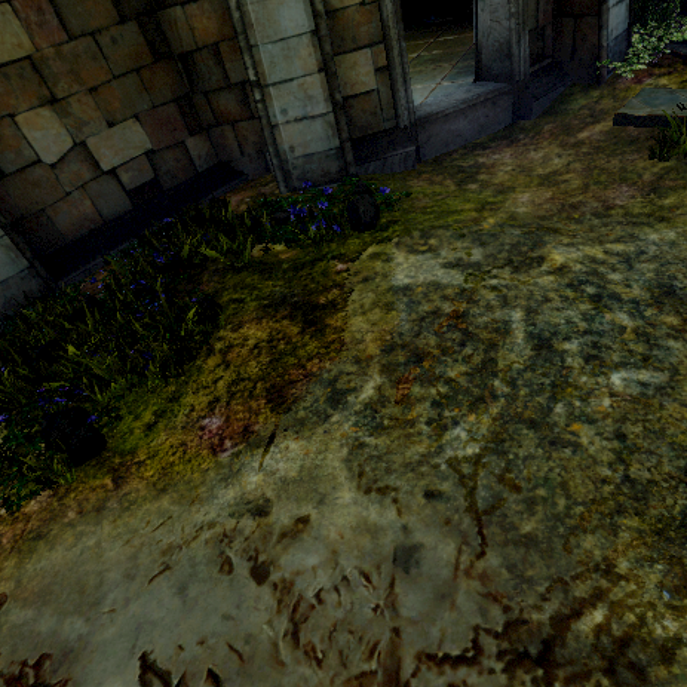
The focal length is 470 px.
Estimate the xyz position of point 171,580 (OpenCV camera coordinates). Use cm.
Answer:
(-93, 130, 252)

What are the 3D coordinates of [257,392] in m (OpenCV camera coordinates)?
(-0.63, 0.38, 3.51)

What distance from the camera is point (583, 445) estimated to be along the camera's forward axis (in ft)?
8.48

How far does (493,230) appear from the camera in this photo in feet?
15.1

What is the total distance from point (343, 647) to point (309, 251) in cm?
369

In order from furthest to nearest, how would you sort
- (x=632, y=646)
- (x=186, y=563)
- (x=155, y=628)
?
(x=186, y=563) → (x=155, y=628) → (x=632, y=646)

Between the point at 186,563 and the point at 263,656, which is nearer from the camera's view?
the point at 263,656

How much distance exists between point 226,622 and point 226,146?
620 cm

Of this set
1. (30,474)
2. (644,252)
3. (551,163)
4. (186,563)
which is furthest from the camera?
(551,163)

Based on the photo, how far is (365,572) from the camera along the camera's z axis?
2.32 meters

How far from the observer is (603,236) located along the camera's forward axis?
4325 mm

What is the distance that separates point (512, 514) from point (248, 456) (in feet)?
5.41

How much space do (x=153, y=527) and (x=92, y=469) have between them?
80 cm

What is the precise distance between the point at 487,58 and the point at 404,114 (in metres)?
1.78

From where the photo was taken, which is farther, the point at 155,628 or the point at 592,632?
the point at 155,628

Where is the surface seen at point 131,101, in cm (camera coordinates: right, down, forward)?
(-257, -291, 604)

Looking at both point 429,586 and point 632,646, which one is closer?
point 632,646

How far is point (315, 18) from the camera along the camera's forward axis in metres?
5.23

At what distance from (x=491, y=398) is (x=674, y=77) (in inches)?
237

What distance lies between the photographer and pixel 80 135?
5758mm

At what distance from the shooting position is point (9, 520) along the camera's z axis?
3.11m

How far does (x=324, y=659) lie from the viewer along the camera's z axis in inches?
81.3

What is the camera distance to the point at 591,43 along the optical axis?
6.74 meters
